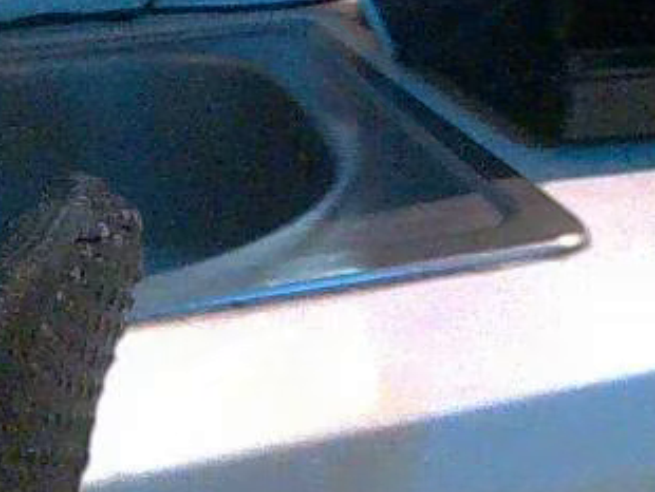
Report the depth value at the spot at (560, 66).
0.353 m.
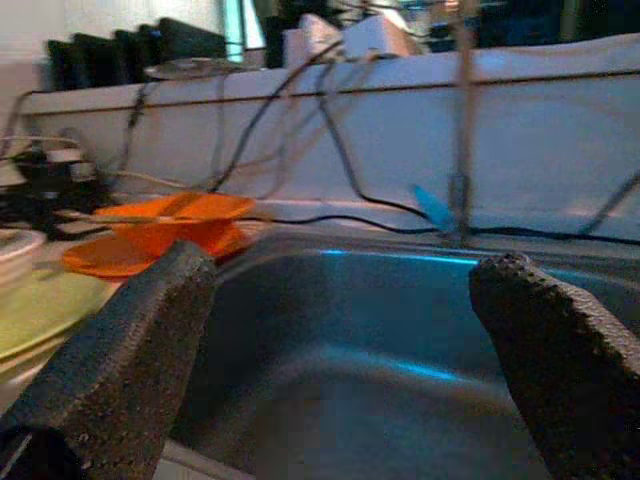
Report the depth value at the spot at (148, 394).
0.066 m.
